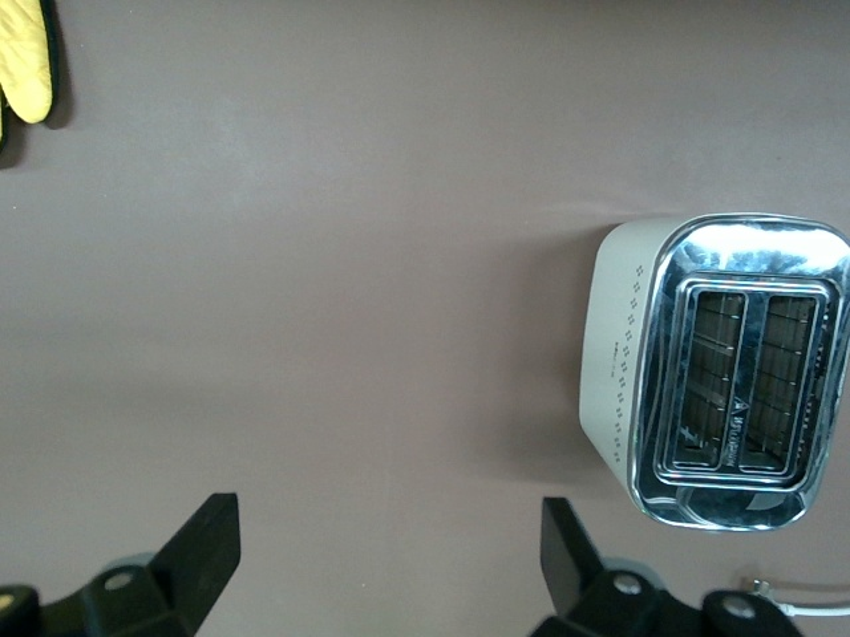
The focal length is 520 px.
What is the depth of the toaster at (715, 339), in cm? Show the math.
Actual size ≈ 25.1 cm
Endpoints: (703, 529), (723, 213)
Apparent size = √((723 − 703)² + (529 − 213)²) = 317 px
Distance from the camera = focal length × actual size ÷ apparent size = 520 × 25.1 ÷ 317 = 41.2 cm
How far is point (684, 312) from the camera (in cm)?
38.1
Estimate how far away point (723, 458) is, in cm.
40.4
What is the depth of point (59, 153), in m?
0.549
